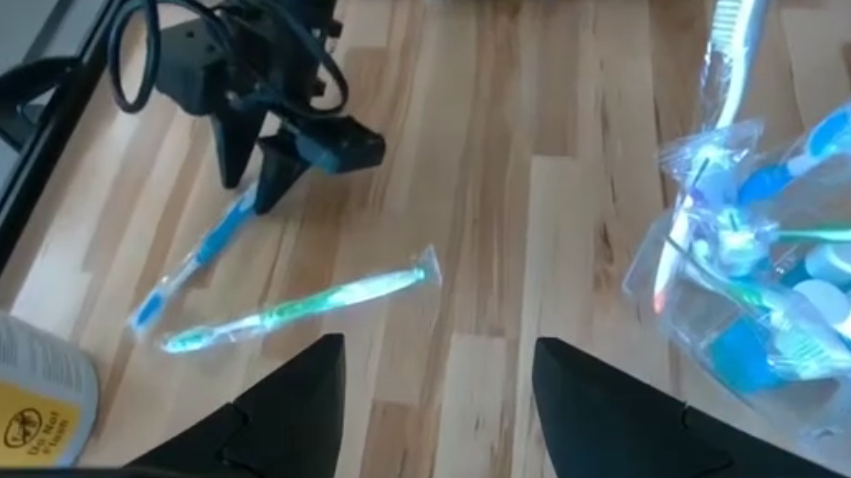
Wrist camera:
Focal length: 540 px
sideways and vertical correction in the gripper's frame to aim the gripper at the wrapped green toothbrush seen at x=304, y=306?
The in-plane displacement from the gripper axis to the wrapped green toothbrush seen at x=304, y=306 amounts to 7.0 cm to the left and 9.2 cm down.
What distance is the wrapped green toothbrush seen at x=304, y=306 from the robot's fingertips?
About 27.1 cm from the wrapped green toothbrush seen at x=304, y=306.
